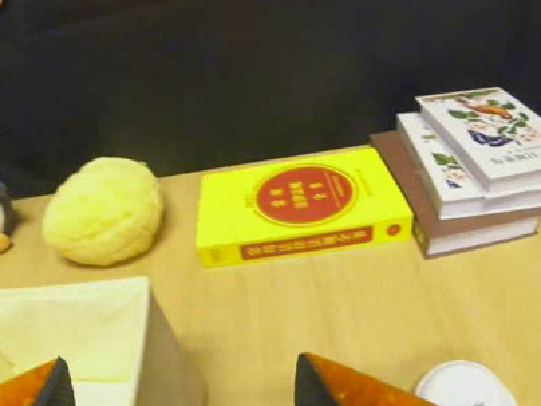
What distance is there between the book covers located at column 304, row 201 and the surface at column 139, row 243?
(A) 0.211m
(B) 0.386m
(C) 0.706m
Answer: A
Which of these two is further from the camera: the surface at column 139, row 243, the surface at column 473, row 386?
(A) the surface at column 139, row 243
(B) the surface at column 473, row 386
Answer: A
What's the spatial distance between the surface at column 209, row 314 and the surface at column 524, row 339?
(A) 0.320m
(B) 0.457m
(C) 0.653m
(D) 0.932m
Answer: A
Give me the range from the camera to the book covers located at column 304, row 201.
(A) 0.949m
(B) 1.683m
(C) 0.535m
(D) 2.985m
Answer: C
